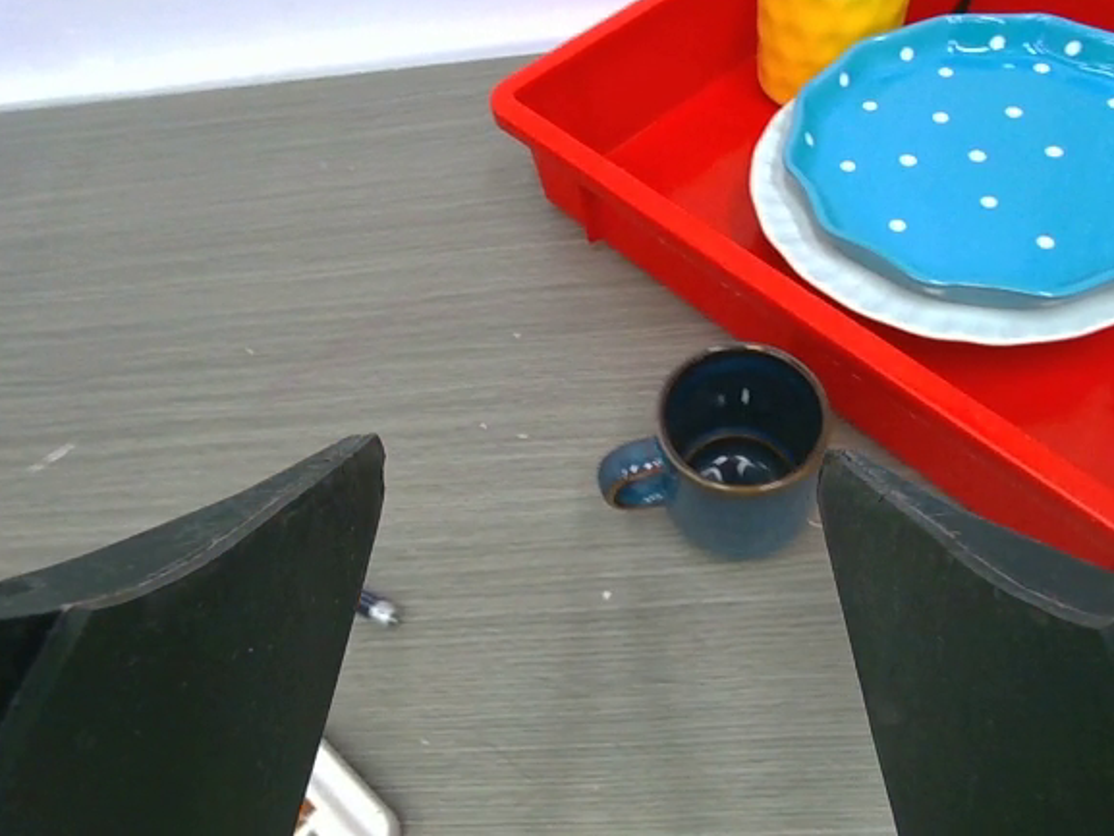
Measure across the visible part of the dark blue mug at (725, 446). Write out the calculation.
Physical span: about 8.2 cm
Edges: (683, 534), (773, 348)
Span in the image = sqrt((773 - 683)^2 + (534 - 348)^2) = 207 px
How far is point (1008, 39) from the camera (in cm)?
40.2
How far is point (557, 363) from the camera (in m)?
0.396
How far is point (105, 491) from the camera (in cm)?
38.2
